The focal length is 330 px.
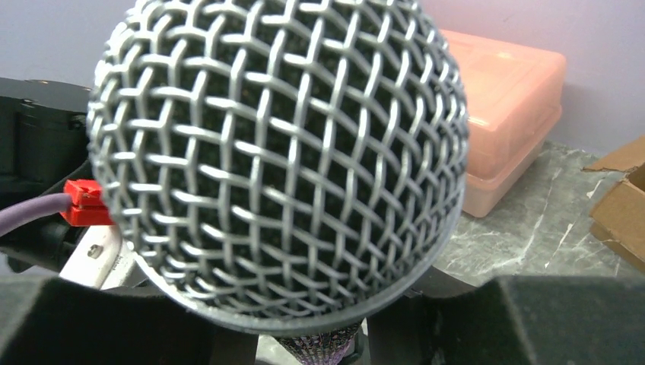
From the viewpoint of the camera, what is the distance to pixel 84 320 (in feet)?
0.101

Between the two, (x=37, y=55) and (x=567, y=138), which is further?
(x=567, y=138)

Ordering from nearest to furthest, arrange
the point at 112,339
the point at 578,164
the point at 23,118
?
the point at 112,339
the point at 23,118
the point at 578,164

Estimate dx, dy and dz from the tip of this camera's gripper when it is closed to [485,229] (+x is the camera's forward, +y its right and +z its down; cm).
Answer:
(40.0, 26.8, 6.2)

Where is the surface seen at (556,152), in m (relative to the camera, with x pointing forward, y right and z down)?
(0.608, 0.424, -0.053)

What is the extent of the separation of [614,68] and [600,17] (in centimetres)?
8.1

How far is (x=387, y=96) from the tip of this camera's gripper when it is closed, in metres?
0.105

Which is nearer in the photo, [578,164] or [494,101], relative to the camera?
[494,101]

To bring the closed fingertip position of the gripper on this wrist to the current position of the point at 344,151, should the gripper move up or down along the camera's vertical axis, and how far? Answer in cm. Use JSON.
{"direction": "up", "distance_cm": 2.3}

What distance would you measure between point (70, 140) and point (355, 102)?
207mm

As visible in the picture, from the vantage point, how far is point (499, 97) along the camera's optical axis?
0.435 meters

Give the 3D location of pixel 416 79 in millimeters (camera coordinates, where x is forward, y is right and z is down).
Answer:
(53, 14, -16)

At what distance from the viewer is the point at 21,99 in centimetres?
17.5

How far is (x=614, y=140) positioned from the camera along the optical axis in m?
0.550

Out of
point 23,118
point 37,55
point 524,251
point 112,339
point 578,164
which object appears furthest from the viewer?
point 578,164

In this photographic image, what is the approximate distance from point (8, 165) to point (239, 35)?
0.704 feet

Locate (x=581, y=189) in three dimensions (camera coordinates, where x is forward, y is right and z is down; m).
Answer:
(0.548, 0.425, 0.015)

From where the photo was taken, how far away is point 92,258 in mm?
138

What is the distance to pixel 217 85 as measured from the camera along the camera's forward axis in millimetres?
47

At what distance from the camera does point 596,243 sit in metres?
0.488

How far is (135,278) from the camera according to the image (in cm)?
13.9

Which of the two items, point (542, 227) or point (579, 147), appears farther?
point (579, 147)

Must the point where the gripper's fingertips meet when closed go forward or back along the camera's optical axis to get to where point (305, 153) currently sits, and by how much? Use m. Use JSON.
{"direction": "back", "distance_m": 0.101}

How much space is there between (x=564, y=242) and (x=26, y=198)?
0.628 m

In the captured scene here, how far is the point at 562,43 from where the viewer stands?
51.2 cm

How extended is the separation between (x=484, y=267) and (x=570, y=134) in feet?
1.021
